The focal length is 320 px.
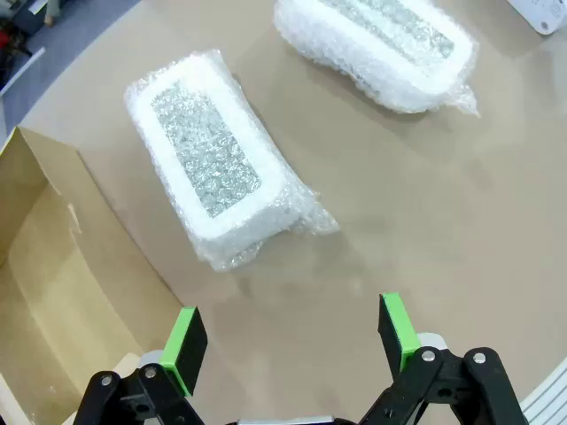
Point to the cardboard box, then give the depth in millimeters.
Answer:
[53,291], 282 millimeters

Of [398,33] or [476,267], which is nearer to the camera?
[398,33]

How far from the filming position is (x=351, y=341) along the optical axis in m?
0.24

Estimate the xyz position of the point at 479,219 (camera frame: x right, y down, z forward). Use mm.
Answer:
(157, 1, 229)

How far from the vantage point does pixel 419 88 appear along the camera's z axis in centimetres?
19.5

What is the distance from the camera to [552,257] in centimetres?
21.3

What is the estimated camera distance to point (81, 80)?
30.8cm

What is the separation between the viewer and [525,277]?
0.22 meters

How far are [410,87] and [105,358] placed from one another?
35.6 cm

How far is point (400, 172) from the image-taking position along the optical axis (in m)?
0.24

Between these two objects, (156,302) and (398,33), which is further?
(156,302)

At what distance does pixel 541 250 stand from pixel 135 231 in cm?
36.5

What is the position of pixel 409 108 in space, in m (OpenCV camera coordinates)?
(0.090, -0.080, 0.215)

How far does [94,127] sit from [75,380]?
277 millimetres

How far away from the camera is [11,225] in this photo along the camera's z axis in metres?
0.28

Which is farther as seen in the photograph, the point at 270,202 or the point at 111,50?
the point at 111,50

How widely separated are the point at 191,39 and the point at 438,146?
25.9 cm

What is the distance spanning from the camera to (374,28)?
195 millimetres
